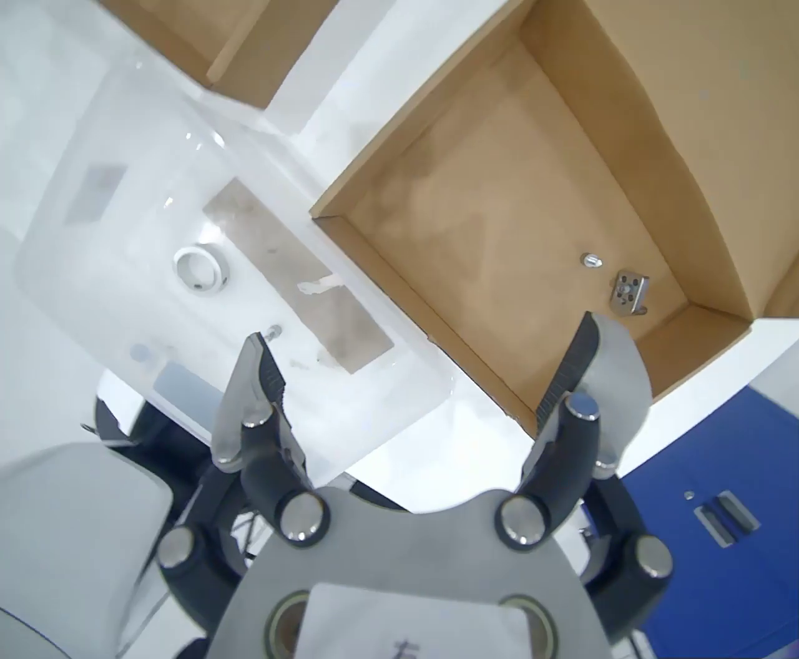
Suppose the image were accidentally flipped horizontally. Would the small screw at <273, 330> then show up to the left or right of the small bolt at <593, 261>?

right

Poking the small screw at <273, 330> so it moves toward the image's vertical centre line: right or left side?

left

